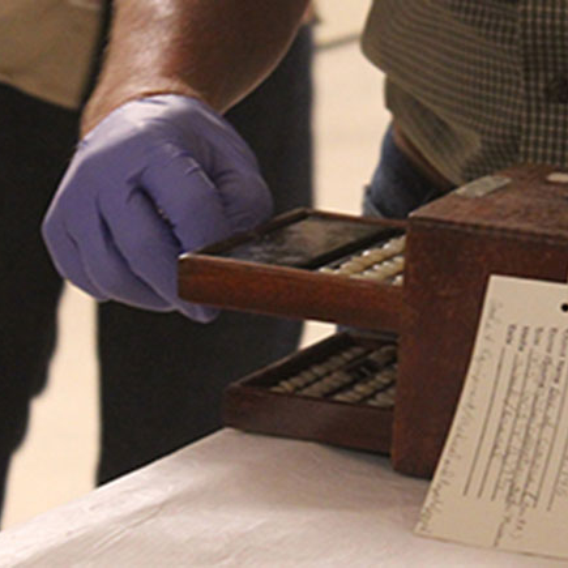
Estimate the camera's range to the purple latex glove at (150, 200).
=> Roughly 110.4 cm
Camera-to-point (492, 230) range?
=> Roughly 96.3 cm
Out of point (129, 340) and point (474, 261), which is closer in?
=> Point (474, 261)
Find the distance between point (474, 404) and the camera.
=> Roughly 96.9 cm
